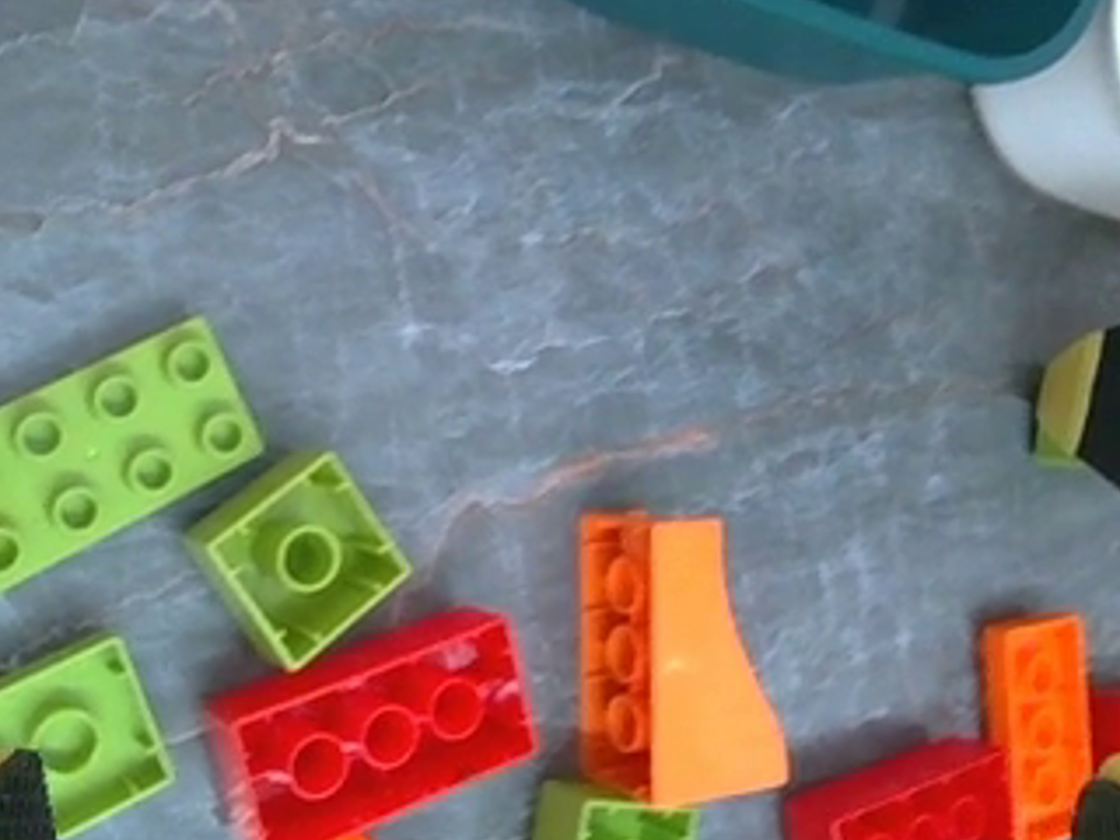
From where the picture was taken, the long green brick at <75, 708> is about 10 inches away.
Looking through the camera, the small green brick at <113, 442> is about 11 inches away.
